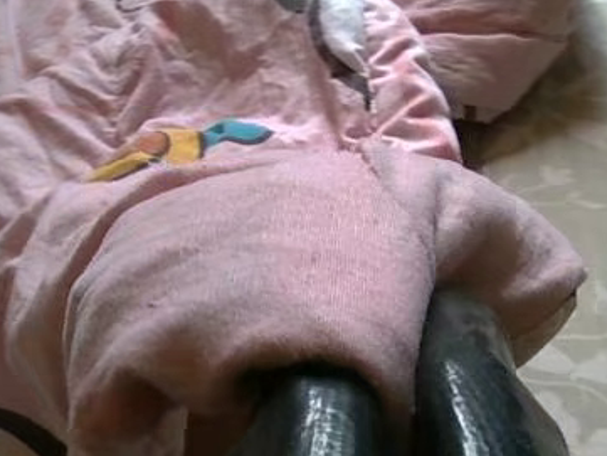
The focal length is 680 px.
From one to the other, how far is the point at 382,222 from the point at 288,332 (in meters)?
0.025

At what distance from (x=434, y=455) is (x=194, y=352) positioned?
2.6 centimetres

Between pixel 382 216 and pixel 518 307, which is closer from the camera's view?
pixel 382 216

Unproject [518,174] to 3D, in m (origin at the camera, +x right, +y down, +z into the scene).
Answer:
(0.131, -0.033, 0.404)

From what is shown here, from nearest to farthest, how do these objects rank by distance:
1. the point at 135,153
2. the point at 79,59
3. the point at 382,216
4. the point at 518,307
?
the point at 382,216 → the point at 518,307 → the point at 135,153 → the point at 79,59

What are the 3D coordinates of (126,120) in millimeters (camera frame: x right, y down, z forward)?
(-104, -63, 408)

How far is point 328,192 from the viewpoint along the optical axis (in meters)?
0.086

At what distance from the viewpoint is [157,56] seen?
427mm

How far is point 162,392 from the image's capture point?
76mm

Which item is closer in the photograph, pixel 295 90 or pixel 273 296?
pixel 273 296

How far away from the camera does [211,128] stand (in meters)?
0.372

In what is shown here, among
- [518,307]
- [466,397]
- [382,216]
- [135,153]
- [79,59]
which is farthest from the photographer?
[79,59]

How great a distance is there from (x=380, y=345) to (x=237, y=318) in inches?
0.56

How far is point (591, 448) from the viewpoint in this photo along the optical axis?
28.7cm

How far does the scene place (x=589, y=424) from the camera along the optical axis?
295 mm

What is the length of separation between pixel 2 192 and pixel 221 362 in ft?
1.137

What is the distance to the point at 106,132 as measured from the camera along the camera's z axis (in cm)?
40.5

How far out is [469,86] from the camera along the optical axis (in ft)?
1.346

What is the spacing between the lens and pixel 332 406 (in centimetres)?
5.7

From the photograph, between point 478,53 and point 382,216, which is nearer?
point 382,216

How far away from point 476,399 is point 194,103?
0.366 meters

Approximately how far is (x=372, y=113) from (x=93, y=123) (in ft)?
0.547

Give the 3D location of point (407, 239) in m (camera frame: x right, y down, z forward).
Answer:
(0.013, 0.002, 0.082)
